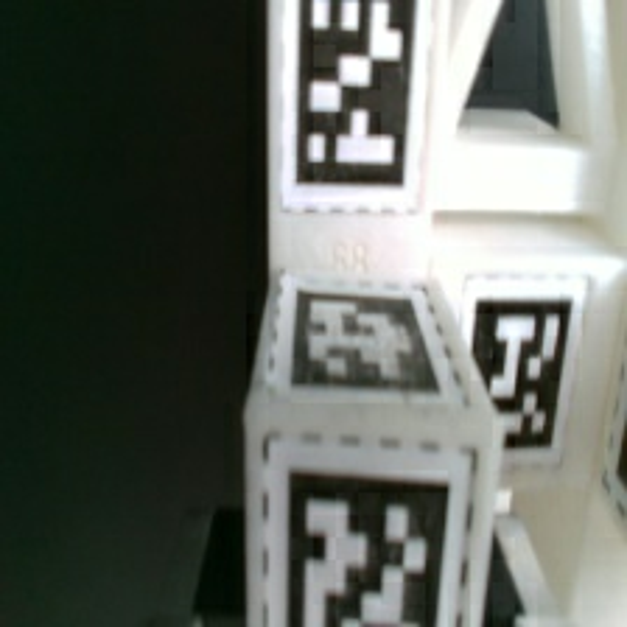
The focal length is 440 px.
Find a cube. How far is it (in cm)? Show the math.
Pixel: (376, 438)
Edges: (247, 450), (499, 450)
Apparent size = 499 - 247 = 252 px
Actual size ≈ 3.2 cm
Distance = focal length · actual size / apparent size = 440 · 3.2 / 252 = 5.6 cm
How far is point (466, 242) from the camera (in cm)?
8.9
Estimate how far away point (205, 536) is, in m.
0.076
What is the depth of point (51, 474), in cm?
20.3
